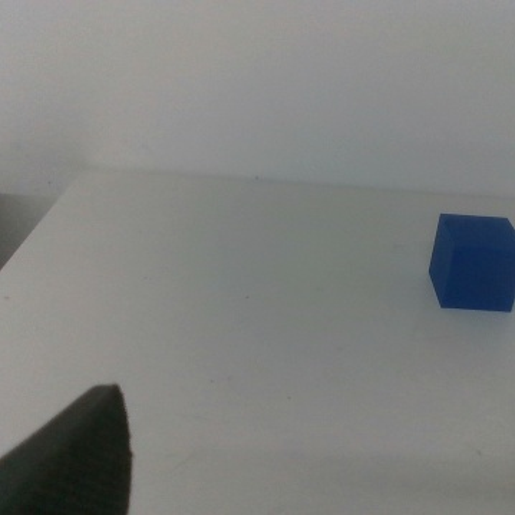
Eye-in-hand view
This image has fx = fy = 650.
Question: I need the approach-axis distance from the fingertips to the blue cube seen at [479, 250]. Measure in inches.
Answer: 12.1 in

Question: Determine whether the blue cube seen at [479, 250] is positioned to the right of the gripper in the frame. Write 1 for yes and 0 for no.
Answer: 1

